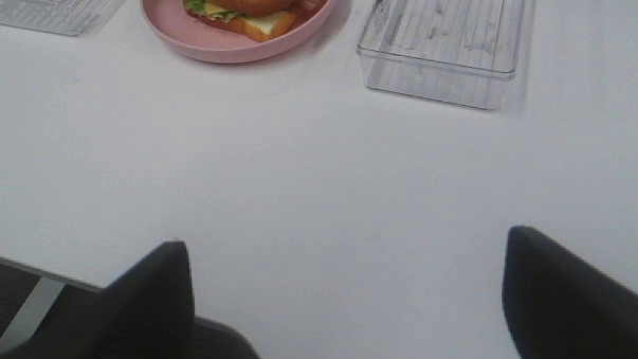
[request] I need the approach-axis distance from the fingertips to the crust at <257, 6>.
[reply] 40 cm.
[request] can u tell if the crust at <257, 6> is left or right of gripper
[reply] Left.
